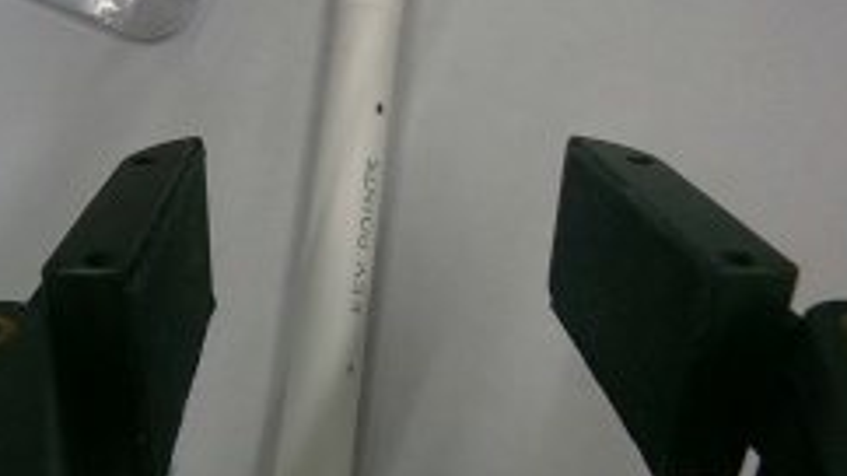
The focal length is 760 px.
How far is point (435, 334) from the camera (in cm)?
14.4
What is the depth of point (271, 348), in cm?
14.3
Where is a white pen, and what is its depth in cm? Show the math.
Location: (344, 285)
Edge pixels: (298, 266), (371, 274)
Size in pixels = sqrt((371 - 298)**2 + (274 - 266)**2) = 73 px
Actual size ~ 1.3 cm
Depth = focal length * actual size / size in pixels = 760 * 1.3 / 73 = 13.5 cm
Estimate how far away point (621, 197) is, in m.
0.091
